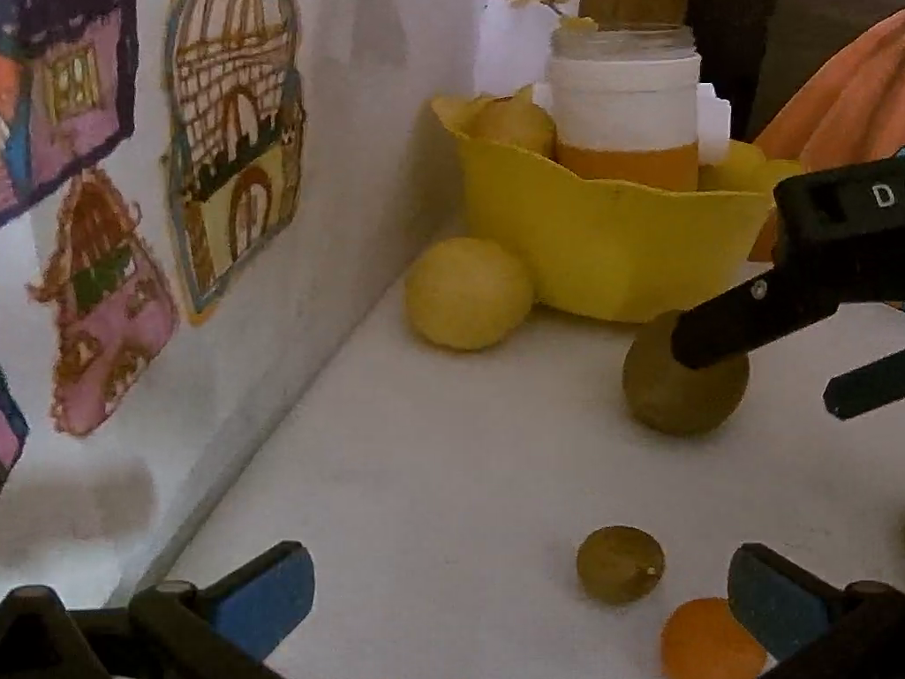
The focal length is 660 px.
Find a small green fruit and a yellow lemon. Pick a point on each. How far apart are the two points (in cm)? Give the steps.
Small green fruit: at (618, 564), depth ≈ 20.3 cm
Yellow lemon: at (465, 295), depth ≈ 30.3 cm
Gap in the image plane ≈ 11.5 cm
Depth gap = 30.3 − 20.3 = 10.0 cm
Distance = √(gap in the image plane² + depth gap²) = √(11.5² + 10.0²) = 15.2 cm
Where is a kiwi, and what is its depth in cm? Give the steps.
Pixel: (678, 388)
Opposite edges: (628, 349), (731, 413)
Apparent size = √((731 − 628)² + (413 − 349)²) = 121 px
Real size ≈ 5.5 cm
Depth = focal length × real size / apparent size = 660 × 5.5 / 121 = 30.0 cm
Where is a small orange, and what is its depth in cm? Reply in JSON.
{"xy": [709, 648], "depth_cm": 17.5}
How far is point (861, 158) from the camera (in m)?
0.610
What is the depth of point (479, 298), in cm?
30.4
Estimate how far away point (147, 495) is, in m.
0.162
